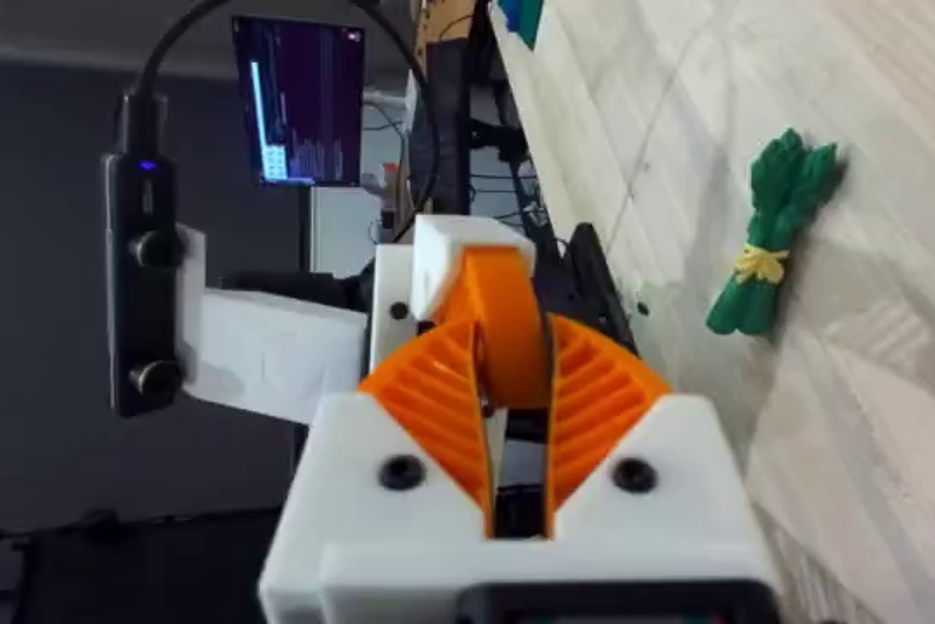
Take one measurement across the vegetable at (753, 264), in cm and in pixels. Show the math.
Actual span: about 9.7 cm
Opposite edges: (723, 333), (808, 145)
Apparent span = sqrt((808 - 723)^2 + (333 - 145)^2) = 206 px
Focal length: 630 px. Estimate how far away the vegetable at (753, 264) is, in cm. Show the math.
Distance = focal length * actual span / apparent span = 630 * 9.7 / 206 = 29.7 cm
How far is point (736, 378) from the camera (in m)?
0.347
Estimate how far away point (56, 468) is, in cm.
179.8
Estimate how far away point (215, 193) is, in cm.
228.3
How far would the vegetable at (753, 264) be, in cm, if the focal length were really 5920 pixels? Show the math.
Distance = focal length * actual span / apparent span = 5920 * 9.7 / 206 = 278.8 cm
